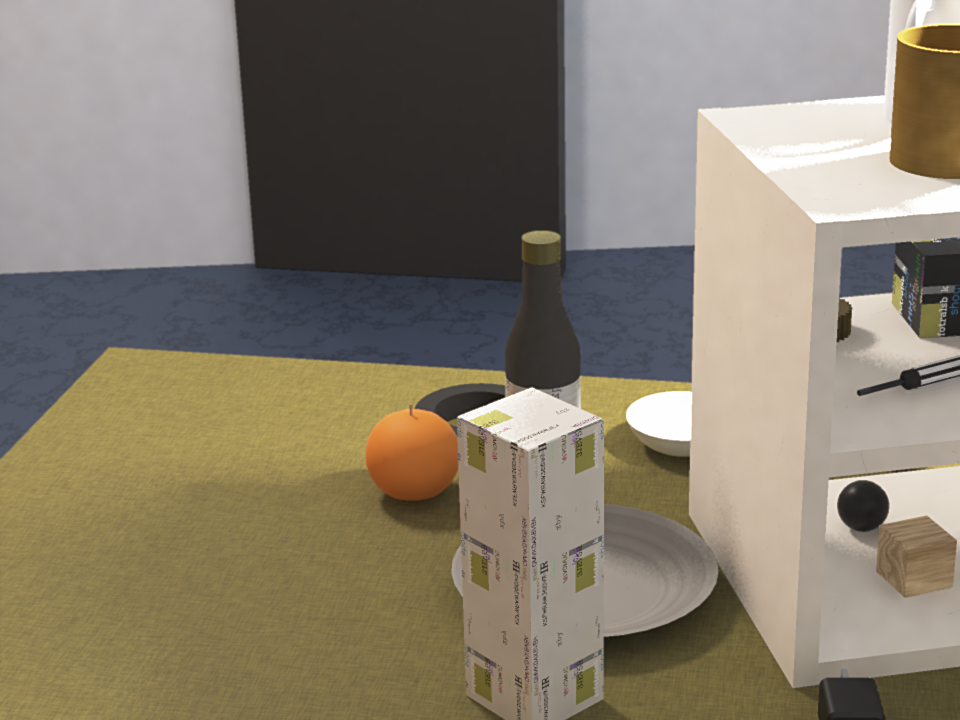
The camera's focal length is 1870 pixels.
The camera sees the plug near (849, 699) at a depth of 4.0ft.
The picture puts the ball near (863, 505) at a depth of 4.7ft.
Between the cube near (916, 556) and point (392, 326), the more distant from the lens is point (392, 326).
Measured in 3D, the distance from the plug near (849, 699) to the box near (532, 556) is 0.7ft.
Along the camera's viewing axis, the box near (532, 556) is 3.9ft out.
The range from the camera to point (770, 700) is 4.2ft.
